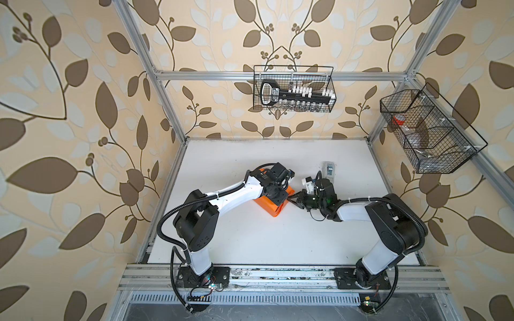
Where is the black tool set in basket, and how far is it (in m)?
(270, 94), 0.861 m
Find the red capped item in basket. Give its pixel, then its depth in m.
(399, 118), 0.886 m
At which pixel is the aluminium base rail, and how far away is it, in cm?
(142, 284), 74.2 cm
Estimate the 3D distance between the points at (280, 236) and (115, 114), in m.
0.843
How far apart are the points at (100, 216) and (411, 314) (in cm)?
112.2
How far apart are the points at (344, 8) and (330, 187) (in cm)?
68.1
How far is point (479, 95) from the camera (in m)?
0.637
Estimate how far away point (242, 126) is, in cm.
118.8
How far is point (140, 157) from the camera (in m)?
0.871
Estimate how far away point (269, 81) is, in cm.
81.7
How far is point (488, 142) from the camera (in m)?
0.594
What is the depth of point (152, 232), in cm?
91.9
